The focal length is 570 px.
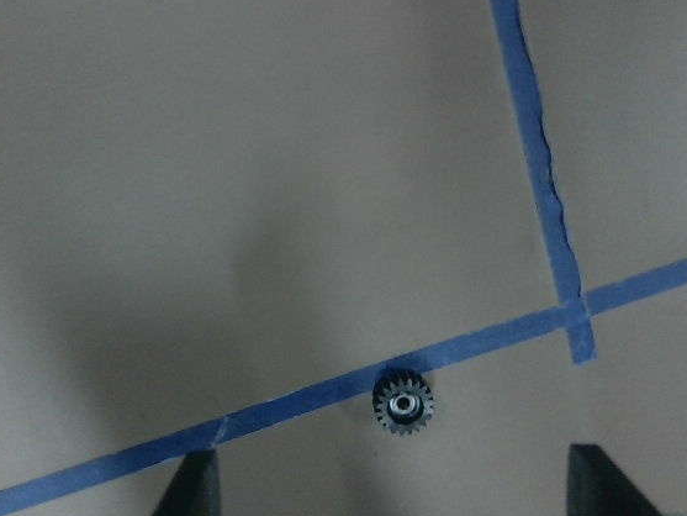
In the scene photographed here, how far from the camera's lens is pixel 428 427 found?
0.723ft

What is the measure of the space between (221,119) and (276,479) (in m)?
0.135

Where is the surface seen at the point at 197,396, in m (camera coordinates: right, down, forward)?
(-0.053, 0.051, 0.209)

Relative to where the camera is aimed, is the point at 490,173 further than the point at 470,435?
No

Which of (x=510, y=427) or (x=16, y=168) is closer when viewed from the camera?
(x=16, y=168)

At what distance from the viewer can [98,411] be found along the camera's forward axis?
20.7cm

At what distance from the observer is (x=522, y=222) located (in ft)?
0.677

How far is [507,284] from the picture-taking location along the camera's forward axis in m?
0.211

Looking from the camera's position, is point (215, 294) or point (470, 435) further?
point (470, 435)

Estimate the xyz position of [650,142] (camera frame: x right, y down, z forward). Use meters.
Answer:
(0.110, -0.041, 0.205)

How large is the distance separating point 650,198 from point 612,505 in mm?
129

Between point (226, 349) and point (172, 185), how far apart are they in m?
0.061

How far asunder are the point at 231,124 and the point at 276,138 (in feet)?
0.052

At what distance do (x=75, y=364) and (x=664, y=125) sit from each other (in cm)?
22.6

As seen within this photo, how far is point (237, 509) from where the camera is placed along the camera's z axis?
22.0cm

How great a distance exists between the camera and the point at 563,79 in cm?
19.7

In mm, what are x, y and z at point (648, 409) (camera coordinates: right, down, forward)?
(121, 60, 227)

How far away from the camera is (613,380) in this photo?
0.223 m

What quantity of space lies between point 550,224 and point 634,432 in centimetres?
9.4

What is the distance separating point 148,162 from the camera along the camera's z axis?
0.626 ft

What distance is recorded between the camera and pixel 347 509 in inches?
8.83
